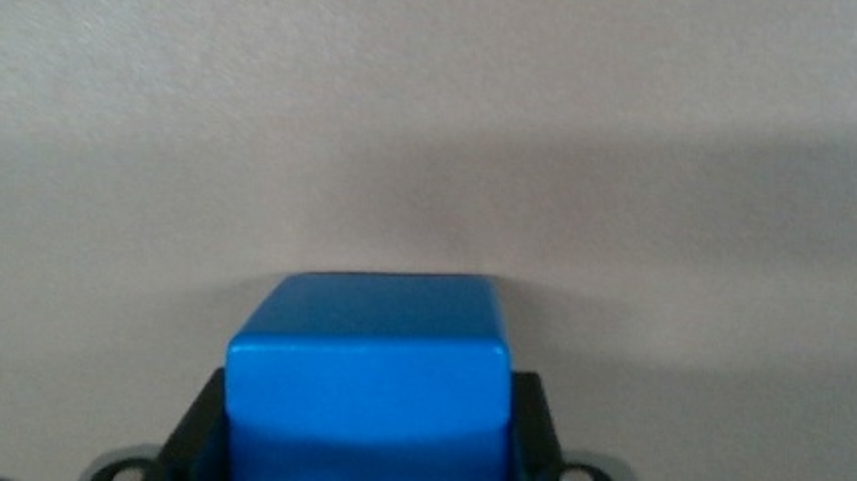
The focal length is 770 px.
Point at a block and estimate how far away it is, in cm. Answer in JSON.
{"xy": [368, 408], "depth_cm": 13.5}
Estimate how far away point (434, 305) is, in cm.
15.8
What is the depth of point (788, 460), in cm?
18.2
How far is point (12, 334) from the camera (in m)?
0.19
